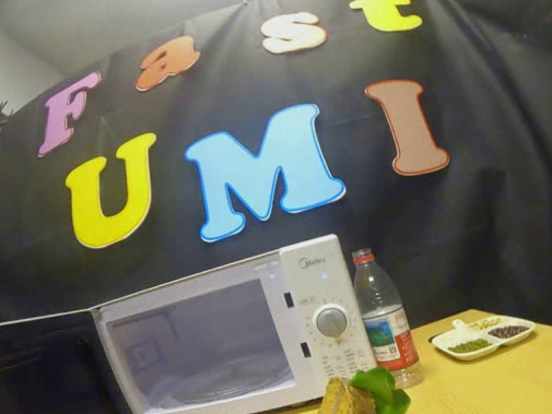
Between point (432, 99) and point (506, 365), which is nearer the lens? Answer: point (506, 365)
From where the camera is, is the white microwave seen at (314, 322) the more distant one compared to point (518, 216)? (yes/no) Answer: no
Estimate the camera's range to point (291, 310). No need to be exact. Answer: 17 inches
What is the distance between the camera and point (281, 160)? No need to be exact. Answer: 33 inches
What depth does the camera see point (449, 355) at? No need to be exact. Answer: 17 inches
Where along the depth axis is point (317, 243), counting from the camera? No need to be exact. Answer: 17 inches
